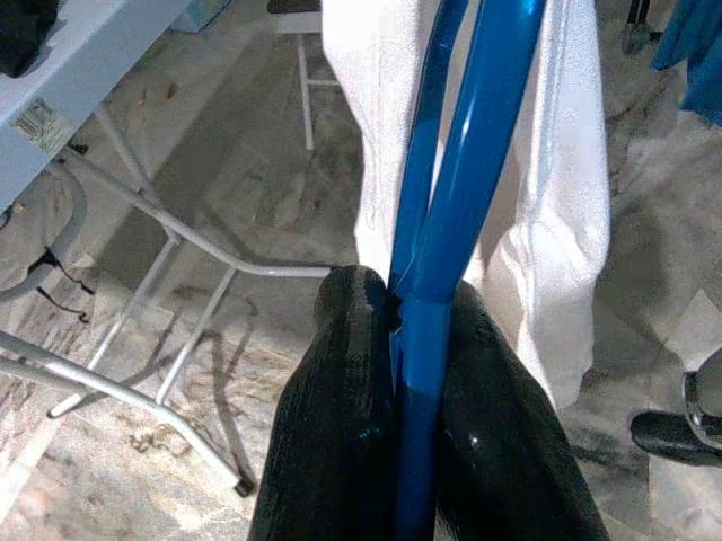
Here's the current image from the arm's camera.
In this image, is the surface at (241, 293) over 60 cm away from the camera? yes
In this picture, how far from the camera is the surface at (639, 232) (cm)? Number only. 97.0
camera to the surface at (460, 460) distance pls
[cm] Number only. 5.6
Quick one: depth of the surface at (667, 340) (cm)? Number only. 83.7
